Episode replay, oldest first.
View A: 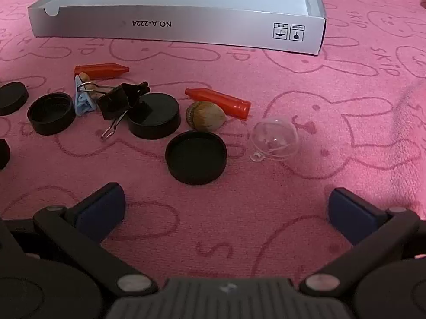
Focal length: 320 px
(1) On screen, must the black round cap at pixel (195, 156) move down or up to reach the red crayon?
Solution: Up
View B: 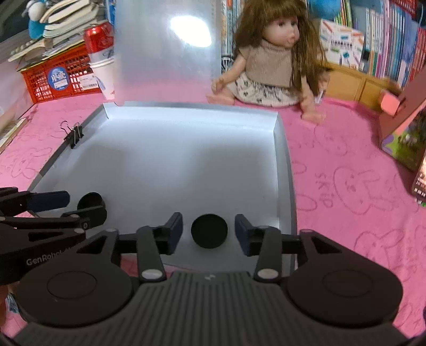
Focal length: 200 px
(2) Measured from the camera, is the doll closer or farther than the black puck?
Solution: Farther
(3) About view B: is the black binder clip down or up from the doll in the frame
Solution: Down
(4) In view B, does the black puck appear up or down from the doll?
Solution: Down
